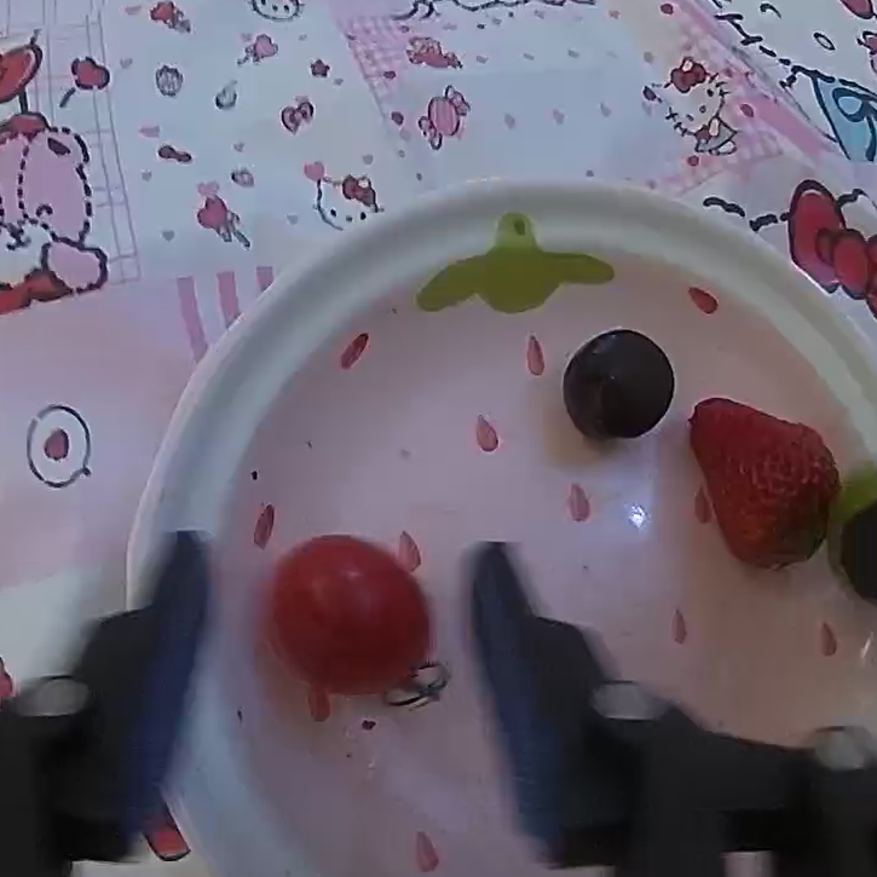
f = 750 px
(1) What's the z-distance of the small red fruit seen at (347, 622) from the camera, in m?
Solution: 0.135 metres
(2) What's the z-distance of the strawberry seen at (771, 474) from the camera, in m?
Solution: 0.150 metres
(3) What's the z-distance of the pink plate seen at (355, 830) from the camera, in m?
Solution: 0.136 metres
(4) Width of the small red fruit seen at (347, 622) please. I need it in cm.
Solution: 3.2 centimetres
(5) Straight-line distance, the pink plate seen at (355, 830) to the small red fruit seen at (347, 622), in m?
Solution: 0.050 metres
